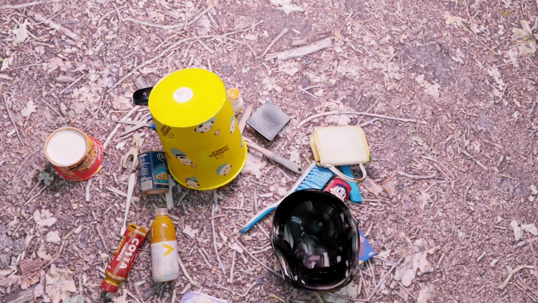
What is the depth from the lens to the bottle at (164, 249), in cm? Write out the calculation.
Opposite edges: (162, 208), (166, 281)
Actual size parallel to the image plane ≈ 19.3 cm
Size in the image = √((166 - 162)² + (281 - 208)²) = 73 px
Focal length ≈ 390 px
Depth = focal length × actual size / size in the image = 390 × 19.3 / 73 = 103.1 cm
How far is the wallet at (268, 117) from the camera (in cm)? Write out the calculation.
Opposite edges: (257, 108), (282, 129)
Actual size parallel to the image plane ≈ 9.9 cm
Size in the image = √((282 - 257)² + (129 - 108)²) = 33 px
Depth = focal length × actual size / size in the image = 390 × 9.9 / 33 = 117.0 cm
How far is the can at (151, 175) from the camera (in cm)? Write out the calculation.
Opposite edges: (151, 150), (155, 194)
Actual size parallel to the image plane ≈ 12.2 cm
Size in the image = √((155 - 151)² + (194 - 150)²) = 44 px
Depth = focal length × actual size / size in the image = 390 × 12.2 / 44 = 108.1 cm
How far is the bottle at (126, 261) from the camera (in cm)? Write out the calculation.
Opposite edges: (140, 226), (106, 291)
Actual size parallel to the image plane ≈ 19.1 cm
Size in the image = √((140 - 106)² + (291 - 226)²) = 73 px
Depth = focal length × actual size / size in the image = 390 × 19.1 / 73 = 102.0 cm
